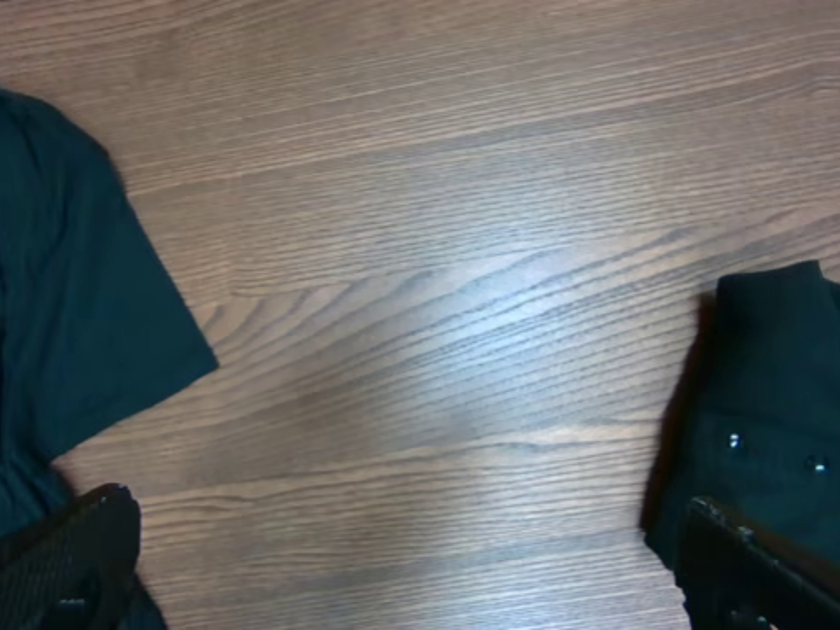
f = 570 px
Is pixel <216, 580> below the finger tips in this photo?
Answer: Yes.
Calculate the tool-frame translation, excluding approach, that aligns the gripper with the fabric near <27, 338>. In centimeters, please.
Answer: Left: 26.4 cm, then down: 11.2 cm.
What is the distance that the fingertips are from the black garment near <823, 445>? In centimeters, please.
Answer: 33.1 cm.
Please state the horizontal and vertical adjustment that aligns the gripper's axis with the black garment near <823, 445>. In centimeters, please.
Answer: Right: 23.6 cm, then down: 13.6 cm.
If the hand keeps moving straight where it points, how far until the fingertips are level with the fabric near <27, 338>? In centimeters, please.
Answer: 26.9 cm.
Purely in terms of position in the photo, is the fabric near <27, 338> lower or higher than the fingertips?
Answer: Higher.
